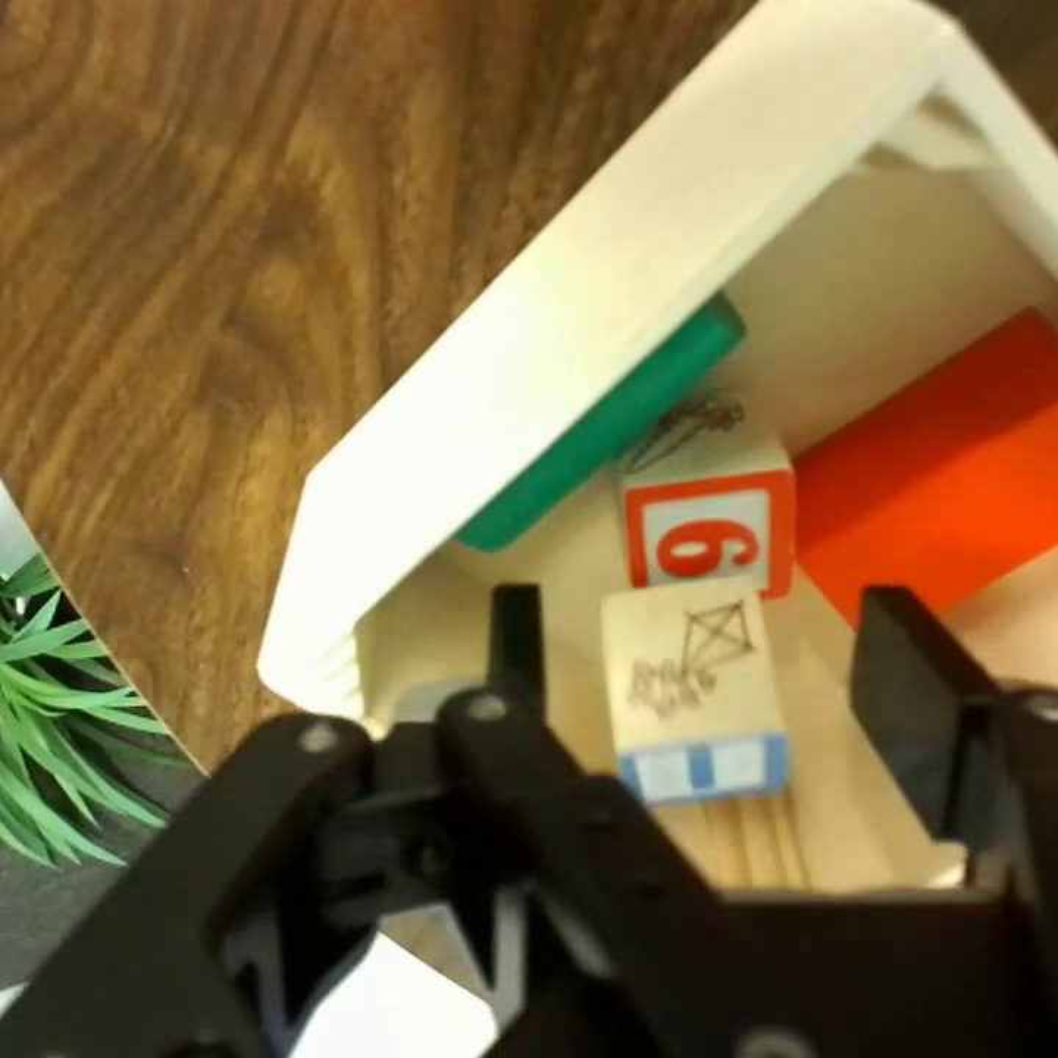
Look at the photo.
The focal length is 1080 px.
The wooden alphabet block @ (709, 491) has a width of 31 millimeters.
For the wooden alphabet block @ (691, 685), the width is 29 millimeters.
